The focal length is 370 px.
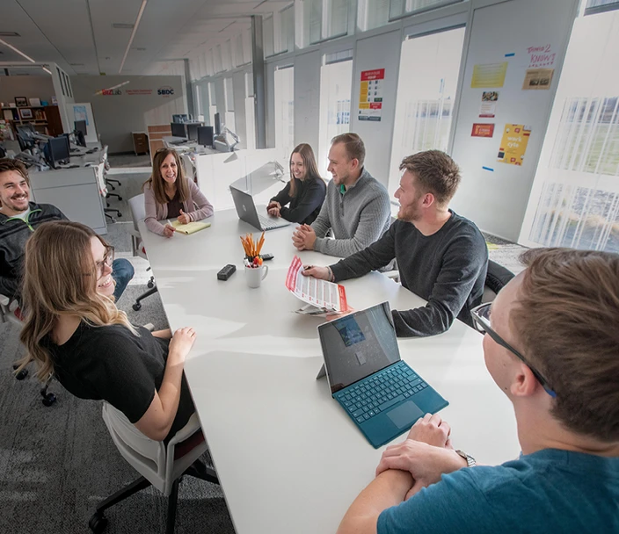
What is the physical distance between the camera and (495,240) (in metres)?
2.80

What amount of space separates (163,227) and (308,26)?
4106 millimetres

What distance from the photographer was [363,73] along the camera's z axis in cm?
400

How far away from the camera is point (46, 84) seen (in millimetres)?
11398

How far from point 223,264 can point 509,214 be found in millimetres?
2048

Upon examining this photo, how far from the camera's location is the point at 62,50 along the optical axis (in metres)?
8.09

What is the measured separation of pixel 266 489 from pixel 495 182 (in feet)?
8.66

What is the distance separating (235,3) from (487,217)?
177 inches

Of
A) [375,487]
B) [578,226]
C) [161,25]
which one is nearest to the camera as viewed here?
[375,487]

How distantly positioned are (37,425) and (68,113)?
7880 mm

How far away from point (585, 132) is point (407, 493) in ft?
7.76

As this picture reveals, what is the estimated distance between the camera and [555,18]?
2184mm

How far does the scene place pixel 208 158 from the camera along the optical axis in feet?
12.6

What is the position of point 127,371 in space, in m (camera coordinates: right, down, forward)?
(-0.50, 0.28, 1.00)

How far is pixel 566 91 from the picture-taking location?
2217 mm

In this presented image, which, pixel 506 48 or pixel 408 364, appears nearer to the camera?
pixel 408 364

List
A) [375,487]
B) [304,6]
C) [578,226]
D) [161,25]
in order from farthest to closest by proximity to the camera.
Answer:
[161,25] > [304,6] > [578,226] > [375,487]

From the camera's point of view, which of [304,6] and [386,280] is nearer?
[386,280]

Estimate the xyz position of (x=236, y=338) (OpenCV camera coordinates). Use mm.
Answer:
(-276, 269, 1383)

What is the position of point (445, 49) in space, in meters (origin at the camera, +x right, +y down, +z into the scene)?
(1.14, -1.82, 3.08)

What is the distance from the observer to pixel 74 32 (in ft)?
20.7

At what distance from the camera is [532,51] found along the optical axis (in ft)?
7.66

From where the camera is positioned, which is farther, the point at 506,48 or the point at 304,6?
the point at 304,6
